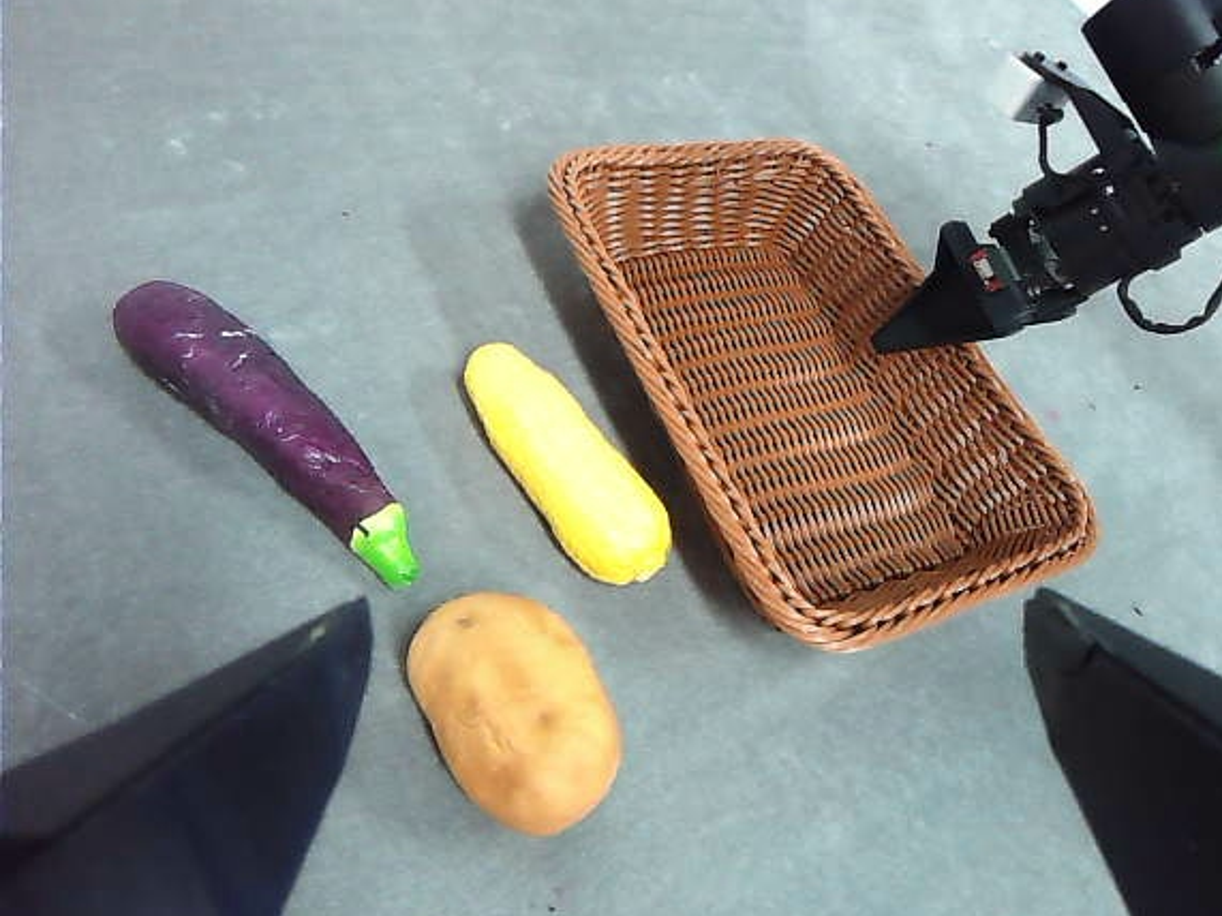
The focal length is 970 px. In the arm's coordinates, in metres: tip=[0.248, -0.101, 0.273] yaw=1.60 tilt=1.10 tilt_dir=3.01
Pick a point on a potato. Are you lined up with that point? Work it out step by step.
Potato: pixel (514, 711)
Going straight down, the gripper lands: below the picture
Gap right in the picture ~ -0.003 m
Gap up in the picture ~ 0.078 m
Picture right, in the arm's axes = (cos(yaw), sin(yaw)) = (cos(1.60), sin(1.60)) = (-0.029, 1.000)
Picture up, in the arm's axes = (-sin(yaw), cos(yaw)) = (-1.000, -0.029)
Move = gap right * picture right + gap up * picture up = -0.003 * (-0.029, 1.000) + 0.078 * (-1.000, -0.029) = (-0.078, -0.005) m
New position = tip + move = (0.248, -0.101) + (-0.078, -0.005) = (0.170, -0.106) m
Distance to move = sqrt((-0.078)**2 + (-0.005)**2) = 0.078 m
Lined up (within 0.02 m)? 0.078 >= 0.02, so no
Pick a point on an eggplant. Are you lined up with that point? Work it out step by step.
Eggplant: pixel (264, 424)
Going straight down, the gripper lands: below the picture
Gap right in the picture ~ -0.115 m
Gap up in the picture ~ 0.189 m
Picture right, in the arm's axes = (cos(yaw), sin(yaw)) = (cos(1.60), sin(1.60)) = (-0.029, 1.000)
Picture up, in the arm's axes = (-sin(yaw), cos(yaw)) = (-1.000, -0.029)
Move = gap right * picture right + gap up * picture up = -0.115 * (-0.029, 1.000) + 0.189 * (-1.000, -0.029) = (-0.186, -0.120) m
New position = tip + move = (0.248, -0.101) + (-0.186, -0.120) = (0.062, -0.221) m
Distance to move = sqrt((-0.186)**2 + (-0.120)**2) = 0.221 m
Lined up (within 0.02 m)? 0.221 >= 0.02, so no
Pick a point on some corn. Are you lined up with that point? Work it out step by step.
Corn: pixel (566, 461)
Going straight down, the gripper lands: below the picture
Gap right in the picture ~ 0.006 m
Gap up in the picture ~ 0.200 m
Picture right, in the arm's axes = (cos(yaw), sin(yaw)) = (cos(1.60), sin(1.60)) = (-0.029, 1.000)
Picture up, in the arm's axes = (-sin(yaw), cos(yaw)) = (-1.000, -0.029)
Move = gap right * picture right + gap up * picture up = 0.006 * (-0.029, 1.000) + 0.200 * (-1.000, -0.029) = (-0.200, 0.000) m
New position = tip + move = (0.248, -0.101) + (-0.200, 0.000) = (0.048, -0.101) m
Distance to move = sqrt((-0.200)**2 + 0.000**2) = 0.200 m
Lined up (within 0.02 m)? 0.200 >= 0.02, so no
